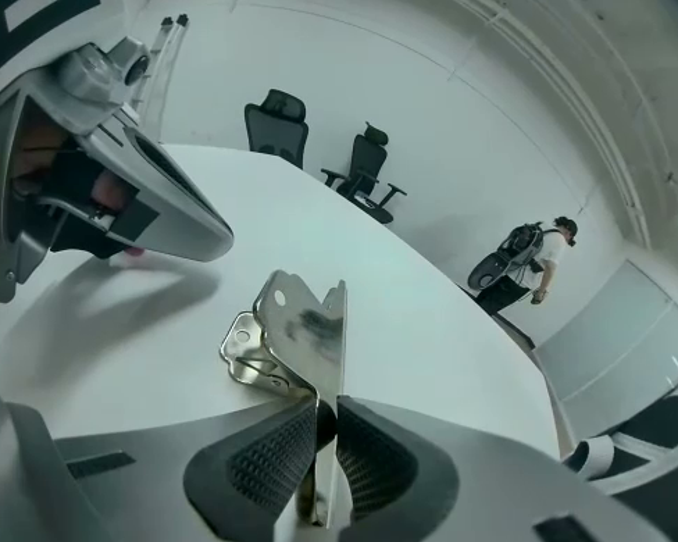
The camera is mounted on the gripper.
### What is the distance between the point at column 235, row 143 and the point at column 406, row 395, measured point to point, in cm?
292.2 centimeters

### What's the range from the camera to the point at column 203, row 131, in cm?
208.7 centimeters

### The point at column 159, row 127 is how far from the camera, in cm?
201.6 centimeters

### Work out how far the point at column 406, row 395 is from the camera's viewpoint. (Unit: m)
0.157 meters

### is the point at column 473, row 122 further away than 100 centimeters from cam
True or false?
true

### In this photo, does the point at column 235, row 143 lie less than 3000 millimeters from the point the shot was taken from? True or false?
true

